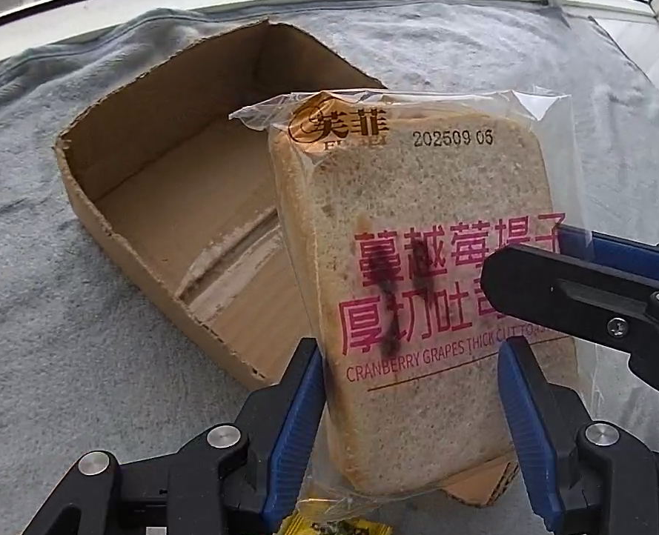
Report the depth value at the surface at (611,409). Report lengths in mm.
Depth: 267 mm.
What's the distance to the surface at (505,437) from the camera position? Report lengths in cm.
About 13.1 cm.
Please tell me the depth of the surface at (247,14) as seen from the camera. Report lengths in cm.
Looks like 35.0 cm.
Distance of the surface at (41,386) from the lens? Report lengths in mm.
About 191 mm from the camera.
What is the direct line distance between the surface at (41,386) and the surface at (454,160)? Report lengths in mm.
The distance is about 214 mm.
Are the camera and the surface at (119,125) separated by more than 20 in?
No
